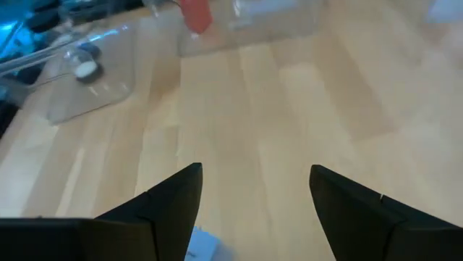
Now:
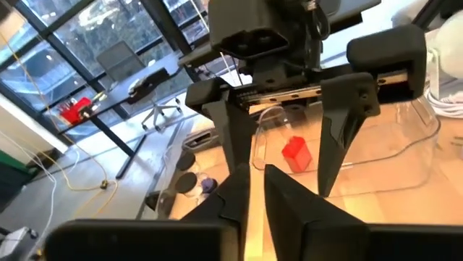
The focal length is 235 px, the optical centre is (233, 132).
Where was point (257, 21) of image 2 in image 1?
out of view
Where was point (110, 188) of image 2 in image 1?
out of view
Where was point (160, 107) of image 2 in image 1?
hidden
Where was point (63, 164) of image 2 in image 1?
out of view
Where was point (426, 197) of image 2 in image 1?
[311, 40]
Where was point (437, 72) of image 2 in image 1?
out of view
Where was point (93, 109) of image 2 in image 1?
out of view
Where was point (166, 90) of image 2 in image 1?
out of view
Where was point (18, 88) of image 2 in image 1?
out of view
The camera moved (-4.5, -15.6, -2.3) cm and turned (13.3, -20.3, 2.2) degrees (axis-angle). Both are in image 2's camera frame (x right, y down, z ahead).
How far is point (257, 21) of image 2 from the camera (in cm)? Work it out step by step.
In image 1: out of view, so can't triangulate
Depth ≈ 14.0 cm
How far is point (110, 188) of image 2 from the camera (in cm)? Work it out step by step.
In image 1: out of view, so can't triangulate
Depth ≈ 264.8 cm
